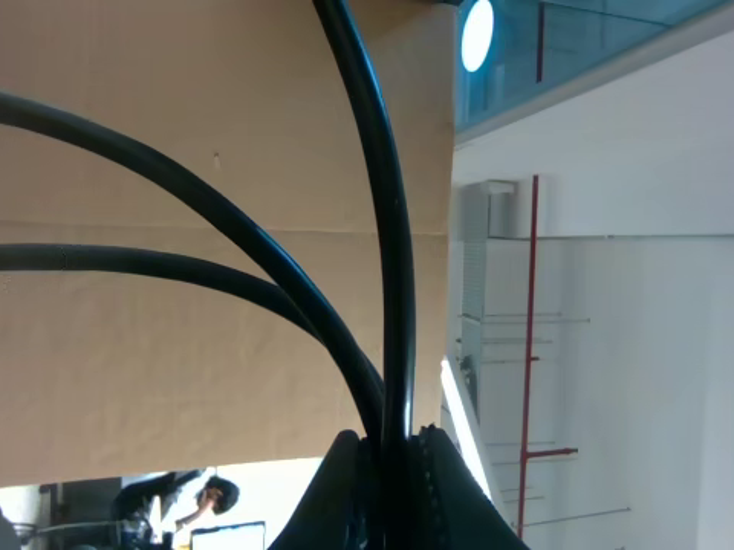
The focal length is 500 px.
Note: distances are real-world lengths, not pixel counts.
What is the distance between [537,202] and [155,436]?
117.20 inches

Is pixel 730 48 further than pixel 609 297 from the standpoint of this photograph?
No

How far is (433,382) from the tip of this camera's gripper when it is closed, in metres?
0.873

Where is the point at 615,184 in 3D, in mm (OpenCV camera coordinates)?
(1299, -476, 2538)

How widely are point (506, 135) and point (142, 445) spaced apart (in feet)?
5.708

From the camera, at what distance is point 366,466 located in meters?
0.083

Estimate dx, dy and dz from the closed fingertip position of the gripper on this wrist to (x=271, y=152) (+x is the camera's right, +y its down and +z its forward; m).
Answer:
(-0.162, -0.239, 0.741)

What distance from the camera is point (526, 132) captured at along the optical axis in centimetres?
193.2

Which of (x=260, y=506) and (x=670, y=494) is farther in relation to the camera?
(x=260, y=506)

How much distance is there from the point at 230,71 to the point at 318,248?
0.321 m

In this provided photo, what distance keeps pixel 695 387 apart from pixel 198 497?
2.984 metres

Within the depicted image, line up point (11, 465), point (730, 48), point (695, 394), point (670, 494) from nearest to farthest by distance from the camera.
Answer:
1. point (11, 465)
2. point (730, 48)
3. point (695, 394)
4. point (670, 494)

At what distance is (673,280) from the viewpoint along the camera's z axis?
2.383 m

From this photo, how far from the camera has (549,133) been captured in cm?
193.8

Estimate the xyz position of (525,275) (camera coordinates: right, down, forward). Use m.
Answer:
(1.101, 0.005, 3.414)

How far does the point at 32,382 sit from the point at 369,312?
543 mm

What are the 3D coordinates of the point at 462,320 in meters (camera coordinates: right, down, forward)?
(0.706, 0.332, 3.640)

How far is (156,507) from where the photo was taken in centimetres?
296.4

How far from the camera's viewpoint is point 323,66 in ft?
2.769

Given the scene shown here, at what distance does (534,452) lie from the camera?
330.7 centimetres

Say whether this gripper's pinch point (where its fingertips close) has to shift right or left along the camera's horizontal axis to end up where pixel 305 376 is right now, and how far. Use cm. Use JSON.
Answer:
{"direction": "left", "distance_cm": 11.1}

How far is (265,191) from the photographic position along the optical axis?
2.751ft

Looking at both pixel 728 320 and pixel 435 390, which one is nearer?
pixel 435 390

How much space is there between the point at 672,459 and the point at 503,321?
1284 mm

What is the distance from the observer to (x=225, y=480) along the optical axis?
3341 millimetres

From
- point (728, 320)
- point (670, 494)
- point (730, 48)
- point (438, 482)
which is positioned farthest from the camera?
point (670, 494)

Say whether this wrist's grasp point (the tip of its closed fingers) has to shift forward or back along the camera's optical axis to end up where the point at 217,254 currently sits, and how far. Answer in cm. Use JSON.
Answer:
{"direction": "forward", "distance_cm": 73.5}
